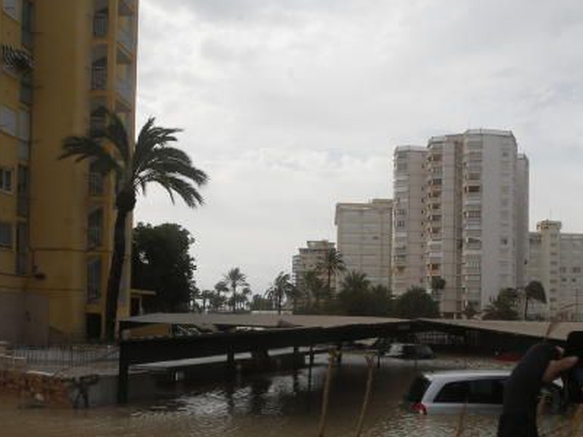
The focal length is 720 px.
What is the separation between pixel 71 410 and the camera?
16.4 meters

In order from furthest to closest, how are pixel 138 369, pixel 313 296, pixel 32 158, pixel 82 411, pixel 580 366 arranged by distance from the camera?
pixel 313 296 → pixel 32 158 → pixel 138 369 → pixel 82 411 → pixel 580 366

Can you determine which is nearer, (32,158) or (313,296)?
(32,158)

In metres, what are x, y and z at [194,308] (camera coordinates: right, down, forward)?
(-7.89, 7.78, 61.78)

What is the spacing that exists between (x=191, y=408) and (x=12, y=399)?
4.19 m

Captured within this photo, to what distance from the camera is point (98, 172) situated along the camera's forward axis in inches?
1280

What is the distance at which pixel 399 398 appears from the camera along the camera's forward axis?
63.5 ft

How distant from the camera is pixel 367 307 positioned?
57.1m

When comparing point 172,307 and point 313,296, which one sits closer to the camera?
point 172,307

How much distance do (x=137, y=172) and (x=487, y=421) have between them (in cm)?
2101

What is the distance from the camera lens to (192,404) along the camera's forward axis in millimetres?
17907

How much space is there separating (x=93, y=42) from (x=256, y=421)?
27431mm

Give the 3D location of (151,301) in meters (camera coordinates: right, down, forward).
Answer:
(-8.91, 5.66, 48.95)

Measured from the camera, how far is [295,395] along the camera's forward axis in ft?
65.0

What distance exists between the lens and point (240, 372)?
27296 millimetres

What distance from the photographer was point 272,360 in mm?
29975

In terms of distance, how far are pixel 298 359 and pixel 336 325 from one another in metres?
4.78

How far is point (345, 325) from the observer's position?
2006cm

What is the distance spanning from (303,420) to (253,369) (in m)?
12.8

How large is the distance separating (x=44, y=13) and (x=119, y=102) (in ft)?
16.6

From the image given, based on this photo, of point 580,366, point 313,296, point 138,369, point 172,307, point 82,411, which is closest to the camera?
point 580,366

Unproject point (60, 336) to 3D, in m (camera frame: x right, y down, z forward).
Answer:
(-10.09, 5.42, 33.64)

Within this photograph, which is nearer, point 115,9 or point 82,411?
point 82,411
